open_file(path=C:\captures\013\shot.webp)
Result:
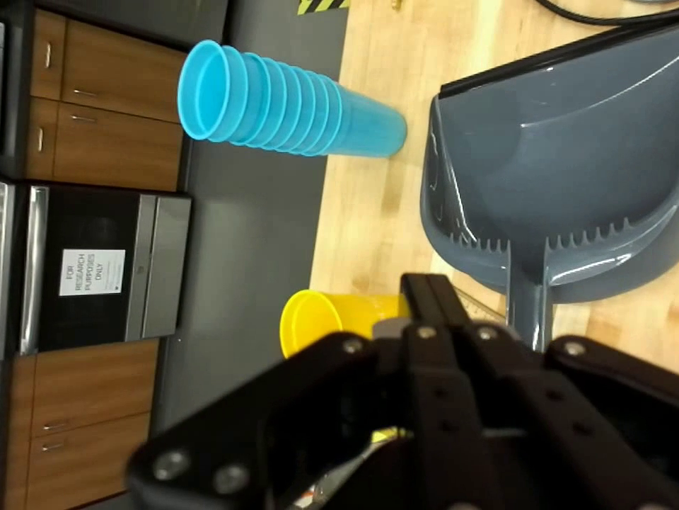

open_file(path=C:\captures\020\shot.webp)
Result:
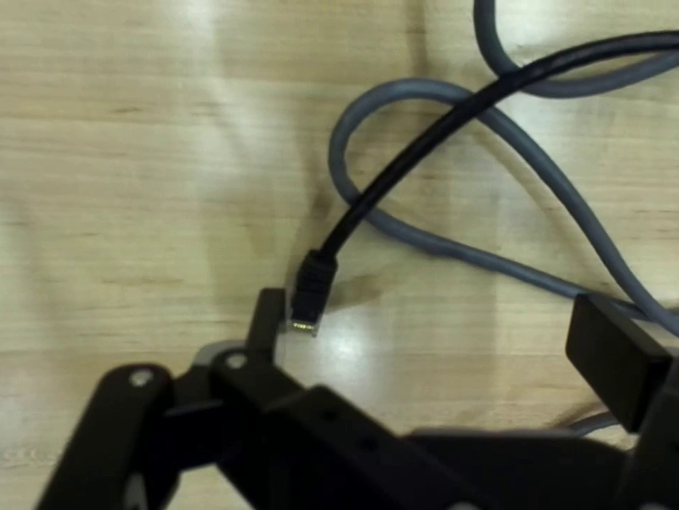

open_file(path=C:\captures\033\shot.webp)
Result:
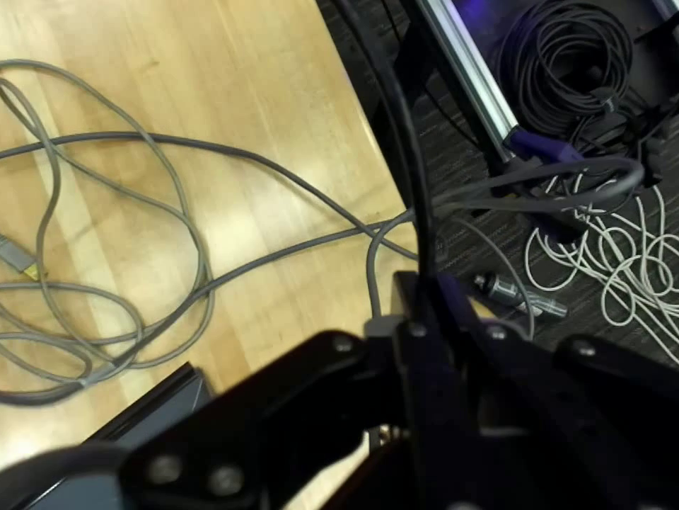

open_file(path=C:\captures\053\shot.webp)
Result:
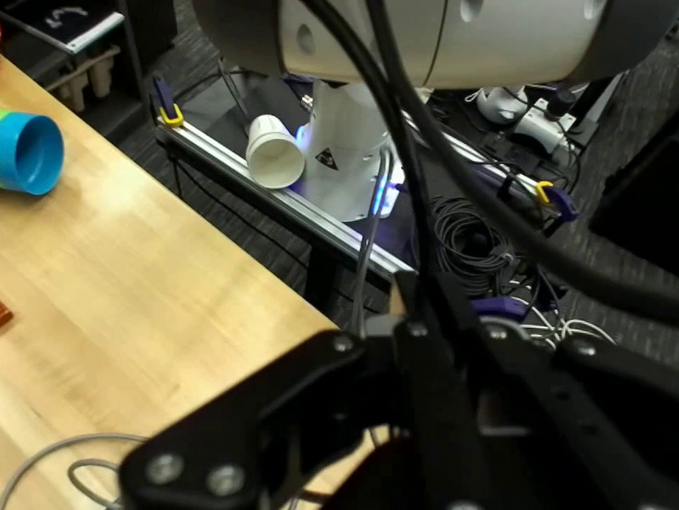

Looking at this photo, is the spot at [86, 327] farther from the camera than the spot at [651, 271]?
no
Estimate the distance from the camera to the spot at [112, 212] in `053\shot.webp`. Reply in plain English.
The estimated depth of the spot at [112, 212] in `053\shot.webp` from the camera is 61.6 centimetres.
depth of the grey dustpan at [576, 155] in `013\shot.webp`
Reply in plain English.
Along the camera's viewing axis, the grey dustpan at [576, 155] in `013\shot.webp` is 43.3 centimetres out.
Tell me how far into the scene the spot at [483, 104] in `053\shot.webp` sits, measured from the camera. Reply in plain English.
The spot at [483, 104] in `053\shot.webp` appears at a camera distance of 96.2 centimetres.
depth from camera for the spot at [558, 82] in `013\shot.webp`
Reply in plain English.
Seen from the camera, the spot at [558, 82] in `013\shot.webp` lies at a depth of 44.0 centimetres.
